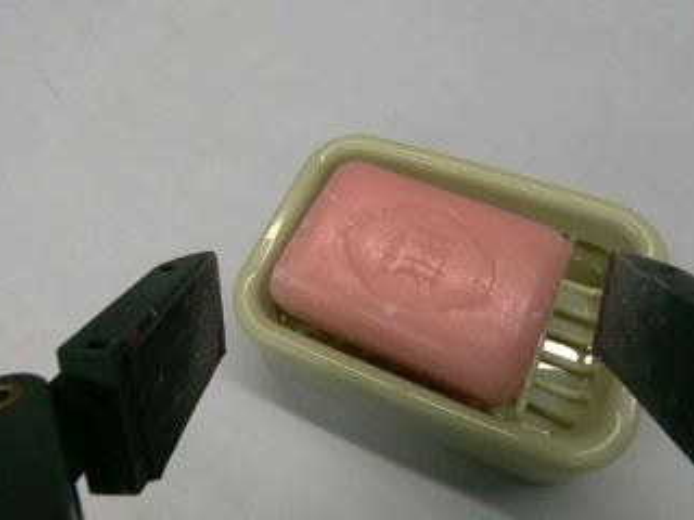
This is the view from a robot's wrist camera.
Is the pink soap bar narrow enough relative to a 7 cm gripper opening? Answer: yes
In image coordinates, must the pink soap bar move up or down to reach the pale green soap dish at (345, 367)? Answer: down
